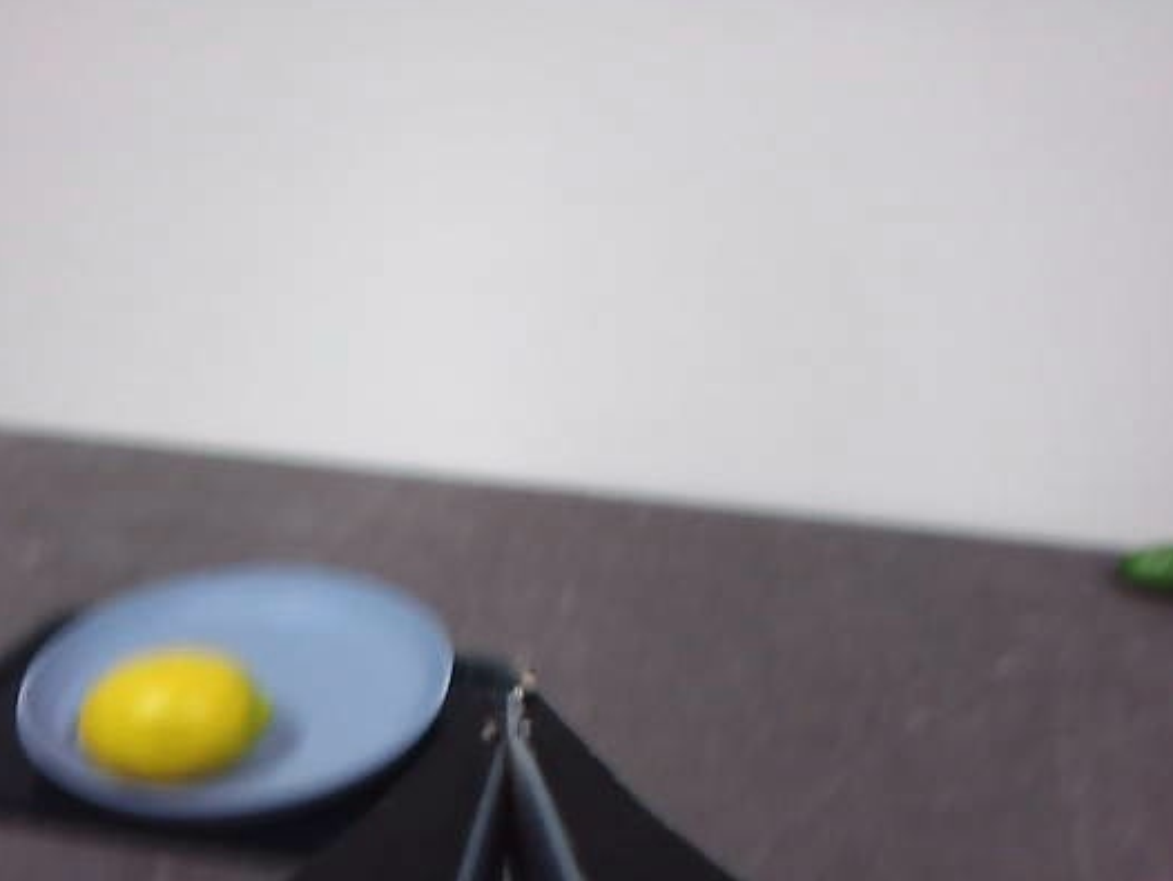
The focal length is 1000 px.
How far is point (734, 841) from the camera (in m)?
0.438
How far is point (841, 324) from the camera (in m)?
0.737
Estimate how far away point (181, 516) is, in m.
0.720
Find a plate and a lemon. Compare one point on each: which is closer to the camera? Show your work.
Plate: pixel (360, 663), depth ≈ 52.8 cm
Lemon: pixel (172, 710), depth ≈ 41.6 cm
Depths: 41.6 < 52.8
Answer: lemon
